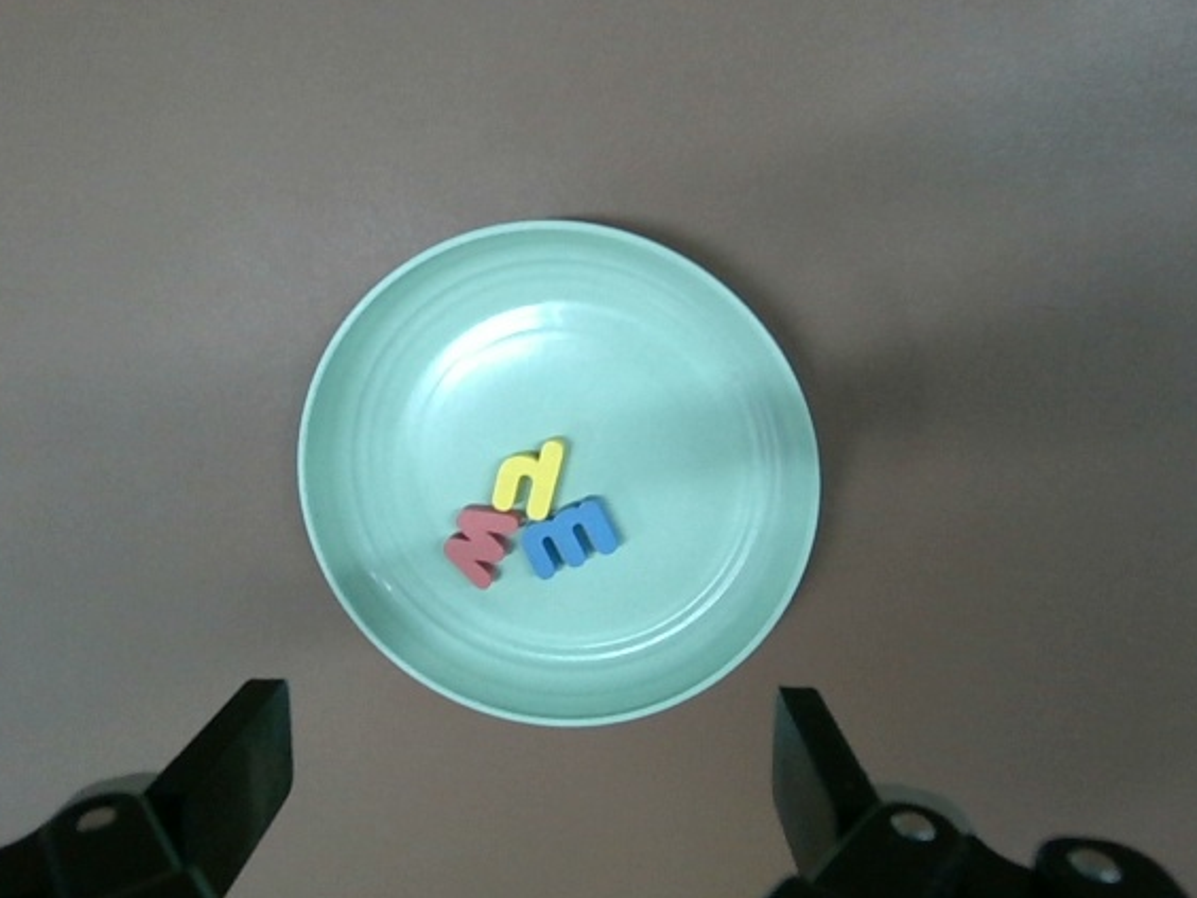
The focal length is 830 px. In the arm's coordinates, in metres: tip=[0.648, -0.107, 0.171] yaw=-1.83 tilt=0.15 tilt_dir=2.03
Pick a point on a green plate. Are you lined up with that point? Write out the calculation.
Green plate: at (389, 344)
Spot straight below the gripper: (608, 492)
Offset right in the image ≈ -0.085 m
Offset up in the image ≈ 0.061 m
Image right, in the arm's axes = (cos(yaw), sin(yaw)) = (cos(-1.83), sin(-1.83)) = (-0.256, -0.967)
Image up, in the arm's axes = (-sin(yaw), cos(yaw)) = (0.967, -0.256)
Move = offset right × image right + offset up × image up = -0.085 × (-0.256, -0.967) + 0.061 × (0.967, -0.256) = (0.081, 0.067) m
Target = tip + move = (0.648, -0.107) + (0.081, 0.067) = (0.729, -0.040) m
Distance to move = √(0.081² + 0.067²) = 0.105 m
Lined up (within 0.02 m)? 0.105 ≥ 0.02, so no
